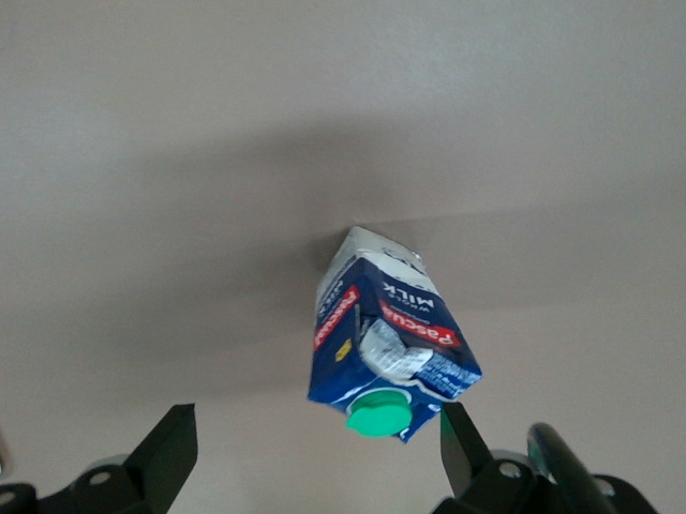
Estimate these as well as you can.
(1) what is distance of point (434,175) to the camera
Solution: About 36.9 cm from the camera.
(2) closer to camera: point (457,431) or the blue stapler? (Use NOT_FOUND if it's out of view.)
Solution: NOT_FOUND
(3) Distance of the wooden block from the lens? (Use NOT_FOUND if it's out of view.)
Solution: NOT_FOUND
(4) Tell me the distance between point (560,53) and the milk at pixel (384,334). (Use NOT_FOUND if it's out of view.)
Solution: approx 28.4 cm
